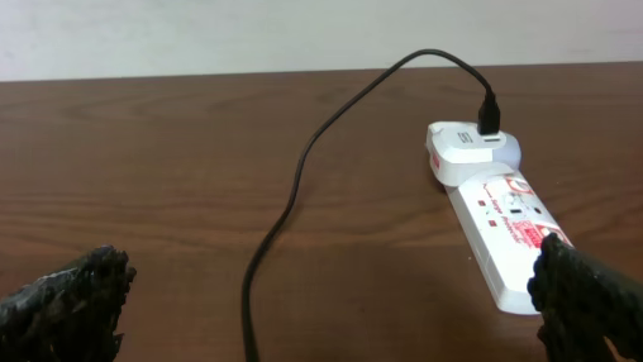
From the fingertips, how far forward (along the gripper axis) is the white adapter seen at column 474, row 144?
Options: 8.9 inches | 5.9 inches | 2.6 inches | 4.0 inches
8.9 inches

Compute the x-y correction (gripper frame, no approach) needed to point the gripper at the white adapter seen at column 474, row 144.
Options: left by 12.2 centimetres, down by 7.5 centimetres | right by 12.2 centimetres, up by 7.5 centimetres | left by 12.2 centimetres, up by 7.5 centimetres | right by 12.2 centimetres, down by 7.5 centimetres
right by 12.2 centimetres, down by 7.5 centimetres

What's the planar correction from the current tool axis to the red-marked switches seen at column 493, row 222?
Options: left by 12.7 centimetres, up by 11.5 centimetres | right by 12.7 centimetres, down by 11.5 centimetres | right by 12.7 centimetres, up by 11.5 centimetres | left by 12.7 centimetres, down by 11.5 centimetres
right by 12.7 centimetres, down by 11.5 centimetres

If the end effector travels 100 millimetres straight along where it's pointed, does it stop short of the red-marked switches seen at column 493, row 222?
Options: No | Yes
Yes

